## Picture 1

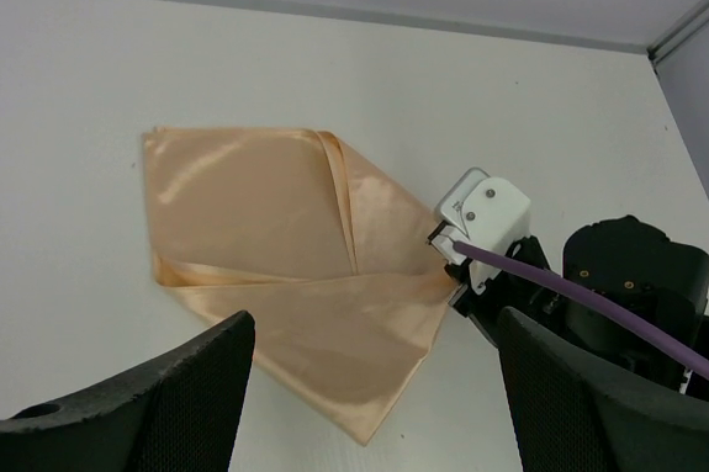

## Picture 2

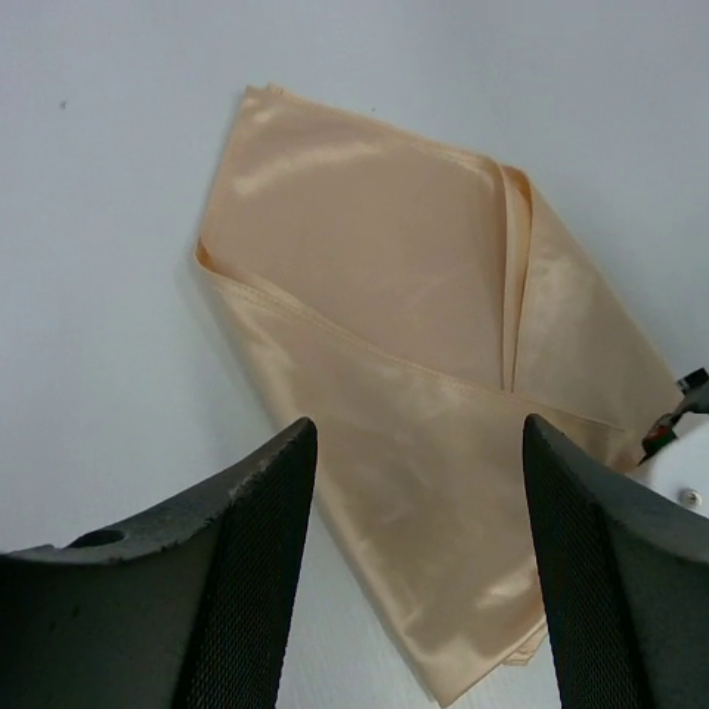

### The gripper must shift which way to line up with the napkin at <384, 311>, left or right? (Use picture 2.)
left

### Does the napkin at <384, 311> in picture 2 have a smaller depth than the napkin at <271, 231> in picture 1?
yes

